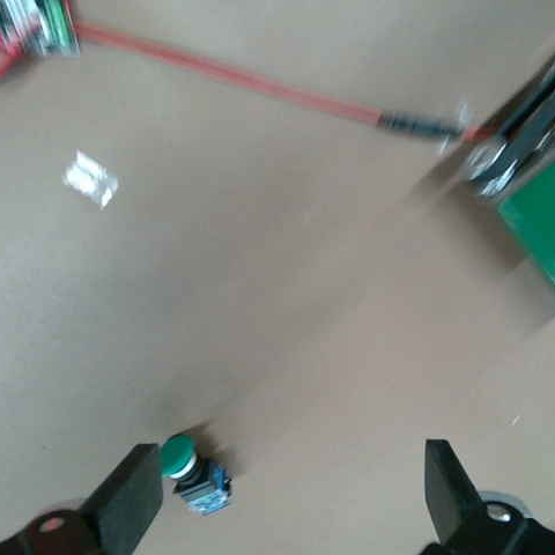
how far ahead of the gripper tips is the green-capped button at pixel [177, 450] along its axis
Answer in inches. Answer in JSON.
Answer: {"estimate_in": 8.7}
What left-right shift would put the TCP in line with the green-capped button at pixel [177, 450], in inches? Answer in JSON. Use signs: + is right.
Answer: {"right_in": -4.7}
